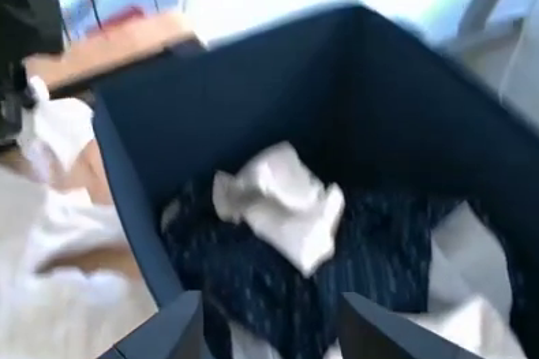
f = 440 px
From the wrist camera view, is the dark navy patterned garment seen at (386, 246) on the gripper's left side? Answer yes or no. No
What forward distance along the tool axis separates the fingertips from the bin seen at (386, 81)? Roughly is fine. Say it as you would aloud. Three hundred twenty-seven millimetres
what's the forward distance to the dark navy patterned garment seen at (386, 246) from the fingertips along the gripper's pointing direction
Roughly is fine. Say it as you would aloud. Two hundred fourteen millimetres
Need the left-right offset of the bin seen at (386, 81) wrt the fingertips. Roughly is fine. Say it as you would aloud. One hundred thirty-two millimetres right
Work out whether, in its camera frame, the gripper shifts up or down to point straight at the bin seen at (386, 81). Up
